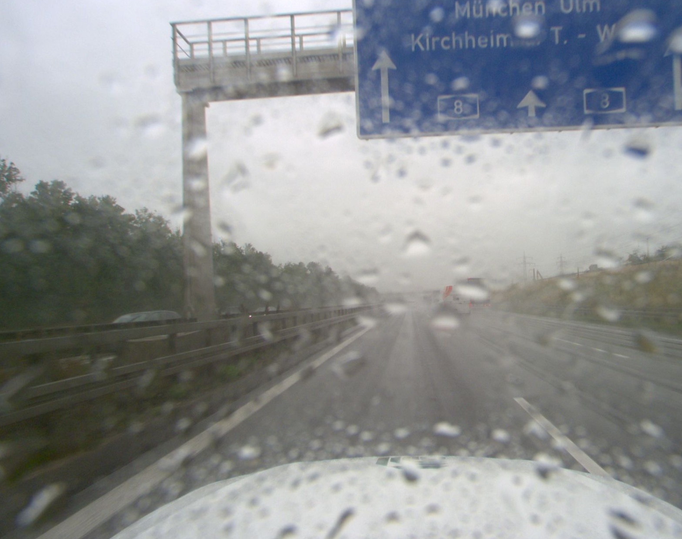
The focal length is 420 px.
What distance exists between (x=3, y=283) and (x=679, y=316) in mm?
43681

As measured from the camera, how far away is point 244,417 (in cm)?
565

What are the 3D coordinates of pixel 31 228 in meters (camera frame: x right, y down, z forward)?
(-24.65, -3.08, 39.30)

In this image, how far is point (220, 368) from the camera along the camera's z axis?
29.0ft

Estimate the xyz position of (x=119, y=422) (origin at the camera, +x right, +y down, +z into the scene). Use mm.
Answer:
(-2751, 1942, 5800)

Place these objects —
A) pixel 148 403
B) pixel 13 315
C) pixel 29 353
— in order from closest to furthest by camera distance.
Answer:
pixel 29 353, pixel 148 403, pixel 13 315

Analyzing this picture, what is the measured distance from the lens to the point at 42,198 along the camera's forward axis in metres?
42.3

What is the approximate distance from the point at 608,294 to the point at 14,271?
155 ft

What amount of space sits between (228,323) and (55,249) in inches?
1479

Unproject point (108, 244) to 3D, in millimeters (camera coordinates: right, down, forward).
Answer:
(-22514, -2243, 46660)

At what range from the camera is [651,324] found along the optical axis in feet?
63.1

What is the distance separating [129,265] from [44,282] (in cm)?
1093

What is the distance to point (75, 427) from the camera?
538cm

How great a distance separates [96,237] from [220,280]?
24736mm

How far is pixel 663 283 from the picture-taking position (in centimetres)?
2684

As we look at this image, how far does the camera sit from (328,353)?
12.0 m

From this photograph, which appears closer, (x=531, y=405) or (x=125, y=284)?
(x=531, y=405)

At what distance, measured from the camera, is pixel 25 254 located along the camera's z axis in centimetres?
3744

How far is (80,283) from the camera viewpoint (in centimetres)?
4022

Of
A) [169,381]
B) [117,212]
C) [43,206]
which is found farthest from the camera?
[117,212]

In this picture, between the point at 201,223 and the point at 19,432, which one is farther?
the point at 201,223

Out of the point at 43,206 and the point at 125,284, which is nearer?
the point at 43,206

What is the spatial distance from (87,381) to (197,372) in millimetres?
4272
